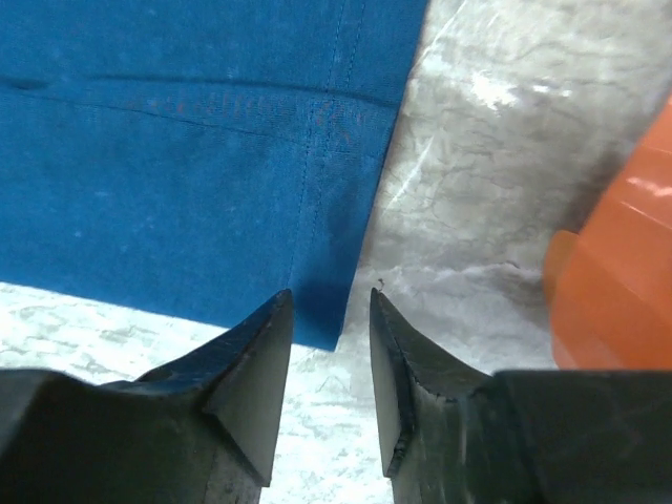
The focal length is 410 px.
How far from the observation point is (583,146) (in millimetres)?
146

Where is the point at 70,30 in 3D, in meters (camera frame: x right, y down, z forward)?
(-0.087, -0.070, 0.130)

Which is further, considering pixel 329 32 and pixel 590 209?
pixel 590 209

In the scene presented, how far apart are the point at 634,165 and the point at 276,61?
0.11m

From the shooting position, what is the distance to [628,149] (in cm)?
14.6

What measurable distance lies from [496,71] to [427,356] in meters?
0.10

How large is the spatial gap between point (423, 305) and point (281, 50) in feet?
0.36

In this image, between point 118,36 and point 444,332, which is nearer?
point 118,36

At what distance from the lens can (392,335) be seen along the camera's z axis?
0.10 meters

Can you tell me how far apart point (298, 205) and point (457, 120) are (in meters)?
0.06

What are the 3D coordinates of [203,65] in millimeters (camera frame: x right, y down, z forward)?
(-46, -60, 134)

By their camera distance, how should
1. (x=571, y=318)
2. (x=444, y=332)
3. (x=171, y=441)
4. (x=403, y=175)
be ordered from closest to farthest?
(x=171, y=441) < (x=571, y=318) < (x=403, y=175) < (x=444, y=332)

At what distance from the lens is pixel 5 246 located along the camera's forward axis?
160mm

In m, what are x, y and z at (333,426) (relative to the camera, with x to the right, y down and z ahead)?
(-0.005, 0.087, 0.204)

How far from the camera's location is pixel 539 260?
0.17 m

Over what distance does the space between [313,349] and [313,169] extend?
8.1cm

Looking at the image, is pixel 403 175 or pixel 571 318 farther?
pixel 403 175

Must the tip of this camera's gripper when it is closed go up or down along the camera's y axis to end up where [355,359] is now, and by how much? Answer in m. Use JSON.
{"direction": "down", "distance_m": 0.031}

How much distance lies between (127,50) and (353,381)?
0.16 meters

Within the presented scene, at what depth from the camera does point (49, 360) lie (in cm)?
18.8

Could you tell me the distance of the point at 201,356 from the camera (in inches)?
3.46

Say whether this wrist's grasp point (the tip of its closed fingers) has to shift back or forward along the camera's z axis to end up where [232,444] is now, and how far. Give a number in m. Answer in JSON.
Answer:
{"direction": "back", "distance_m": 0.072}

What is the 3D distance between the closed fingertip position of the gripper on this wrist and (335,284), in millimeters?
19

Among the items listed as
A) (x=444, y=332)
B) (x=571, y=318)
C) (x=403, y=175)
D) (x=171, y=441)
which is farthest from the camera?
(x=444, y=332)

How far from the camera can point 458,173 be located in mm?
151

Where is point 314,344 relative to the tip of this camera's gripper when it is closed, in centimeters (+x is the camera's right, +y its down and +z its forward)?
(-0.8, 2.3, 3.2)

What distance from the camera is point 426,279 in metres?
0.17
